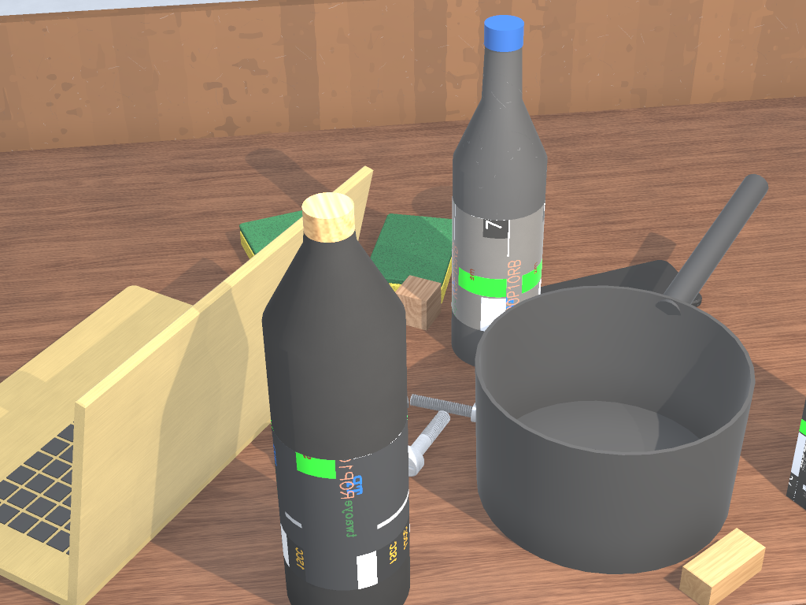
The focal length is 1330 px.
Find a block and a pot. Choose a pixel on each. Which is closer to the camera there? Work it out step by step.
Block: at (722, 568), depth ≈ 92.1 cm
Pot: at (619, 402), depth ≈ 110.1 cm
Compare the depths: 92.1 < 110.1
Closer: block
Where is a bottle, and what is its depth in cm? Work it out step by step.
Location: (497, 196)
Opposite edges: (453, 190), (545, 191)
Apparent span = √((545 - 453)² + (191 - 190)²) = 92 px
Actual span ≈ 7.4 cm
Depth = focal length · actual span / apparent span = 1330 · 7.4 / 92 = 107.0 cm
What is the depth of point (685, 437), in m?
1.065
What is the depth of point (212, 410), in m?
0.969
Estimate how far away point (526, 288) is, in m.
1.109
